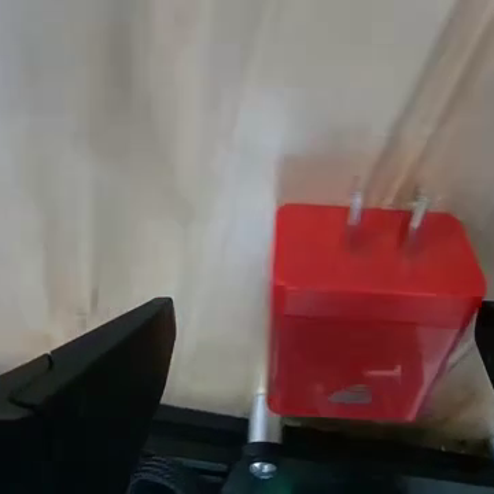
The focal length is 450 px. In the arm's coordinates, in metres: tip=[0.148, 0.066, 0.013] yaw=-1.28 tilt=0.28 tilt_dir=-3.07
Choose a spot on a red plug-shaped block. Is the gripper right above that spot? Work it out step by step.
Red plug-shaped block: at (373, 323)
Spot straight below the gripper: (328, 329)
Offset right in the image ≈ 0.010 m
Offset up in the image ≈ 0.008 m
Image right, in the arm's axes = (cos(yaw), sin(yaw)) = (cos(-1.28), sin(-1.28)) = (0.287, -0.958)
Image up, in the arm's axes = (-sin(yaw), cos(yaw)) = (0.958, 0.287)
Move = offset right × image right + offset up × image up = 0.010 × (0.287, -0.958) + 0.008 × (0.958, 0.287) = (0.011, -0.007) m
Target = tip + move = (0.148, 0.066) + (0.011, -0.007) = (0.159, 0.059) m
Distance to move = √(0.011² + (-0.007)²) = 0.013 m
Lined up (within 0.02 m)? 0.013 < 0.02, so yes
